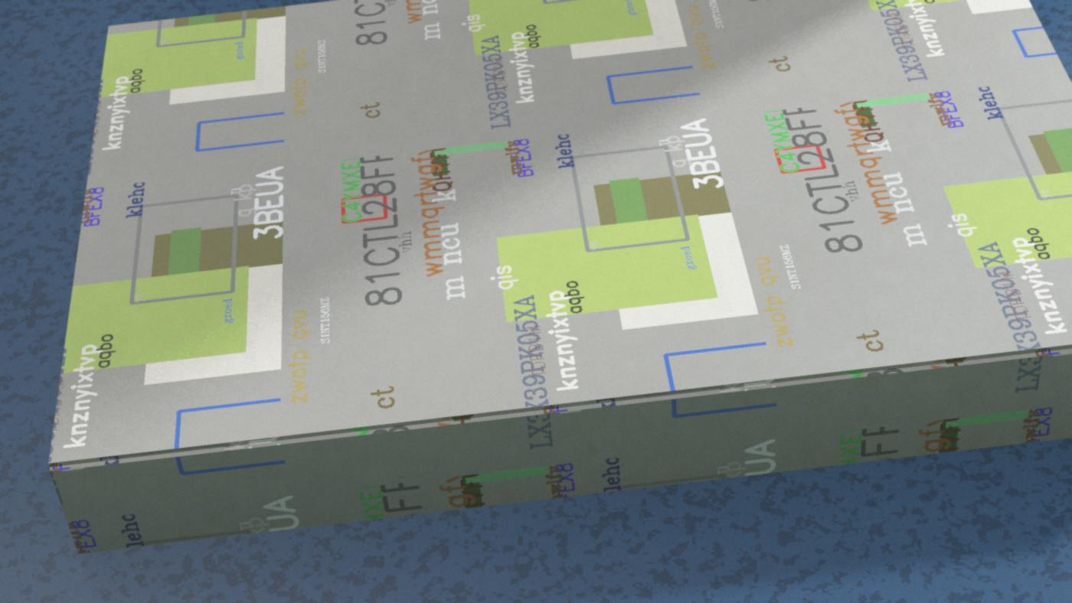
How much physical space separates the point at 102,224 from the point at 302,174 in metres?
0.040

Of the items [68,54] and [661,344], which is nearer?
[661,344]

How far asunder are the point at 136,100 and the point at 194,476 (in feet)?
0.353

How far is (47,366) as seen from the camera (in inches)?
15.00

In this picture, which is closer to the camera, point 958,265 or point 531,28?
point 958,265

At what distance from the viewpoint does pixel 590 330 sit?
1.129 ft

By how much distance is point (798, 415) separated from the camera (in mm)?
336

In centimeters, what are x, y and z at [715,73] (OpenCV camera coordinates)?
(3.7, -4.7, 40.0)

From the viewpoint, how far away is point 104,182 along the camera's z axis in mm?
387

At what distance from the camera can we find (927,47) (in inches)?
15.79

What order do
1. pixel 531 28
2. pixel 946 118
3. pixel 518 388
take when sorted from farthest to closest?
1. pixel 531 28
2. pixel 946 118
3. pixel 518 388

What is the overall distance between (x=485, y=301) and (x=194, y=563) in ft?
0.229

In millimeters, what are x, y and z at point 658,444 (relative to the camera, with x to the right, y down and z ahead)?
(22, 25, 338)

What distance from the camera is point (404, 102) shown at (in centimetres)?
40.0

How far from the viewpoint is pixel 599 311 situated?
348mm

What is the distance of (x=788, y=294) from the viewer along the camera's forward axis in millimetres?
347

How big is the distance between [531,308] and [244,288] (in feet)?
0.179

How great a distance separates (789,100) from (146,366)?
0.140 meters

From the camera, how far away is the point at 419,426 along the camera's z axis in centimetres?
33.0

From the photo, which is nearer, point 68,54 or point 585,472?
point 585,472

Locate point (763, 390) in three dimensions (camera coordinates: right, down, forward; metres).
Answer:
(0.039, 0.015, 0.332)

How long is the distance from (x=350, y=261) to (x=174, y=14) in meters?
0.138

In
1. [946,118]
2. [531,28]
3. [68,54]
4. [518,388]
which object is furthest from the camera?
[68,54]
